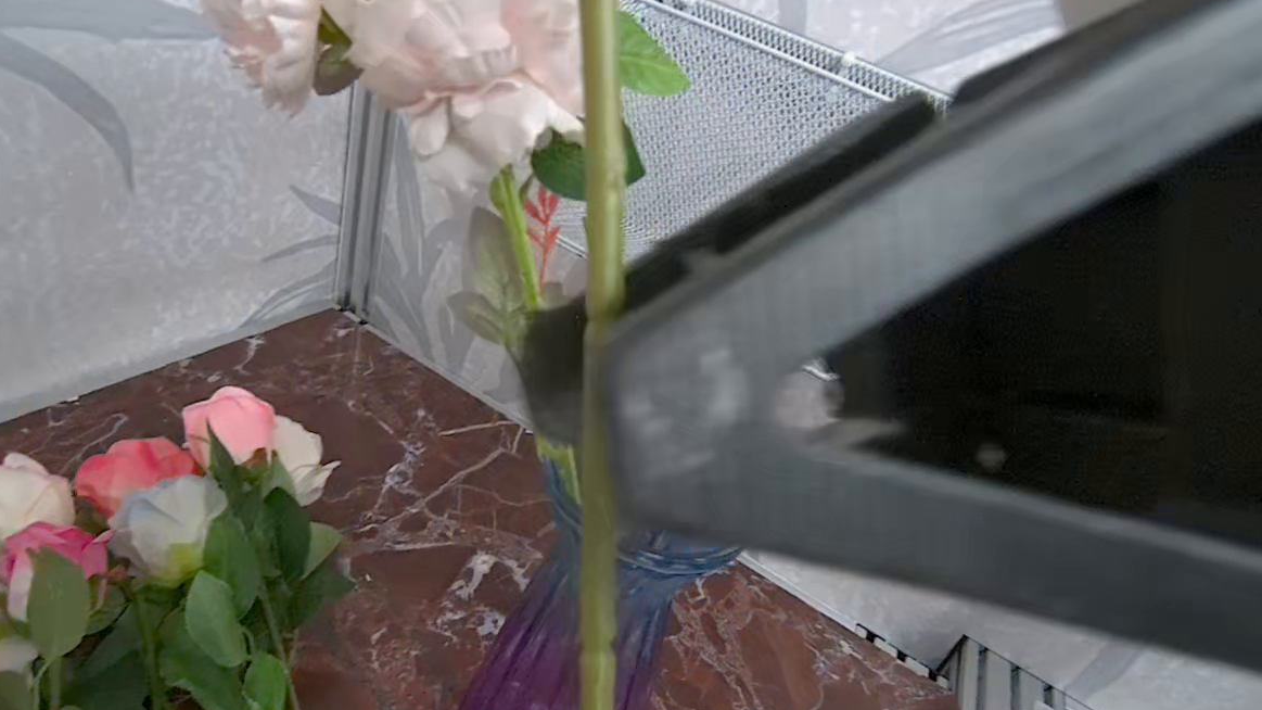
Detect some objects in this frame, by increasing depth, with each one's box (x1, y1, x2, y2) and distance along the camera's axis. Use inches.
1. white rose: [111, 477, 227, 585], 16.4 in
2. pink rose: [74, 438, 200, 519], 18.3 in
3. pink rose: [182, 386, 276, 468], 18.3 in
4. white rose: [270, 415, 339, 505], 20.3 in

